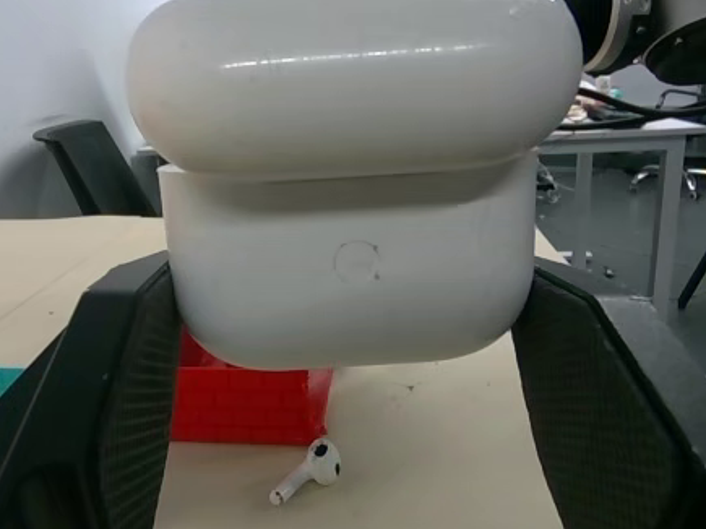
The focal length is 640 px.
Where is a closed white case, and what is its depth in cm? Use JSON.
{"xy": [351, 166], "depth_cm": 7.4}
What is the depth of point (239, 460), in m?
0.273
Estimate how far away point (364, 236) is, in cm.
8.1
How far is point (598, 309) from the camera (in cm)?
7.3
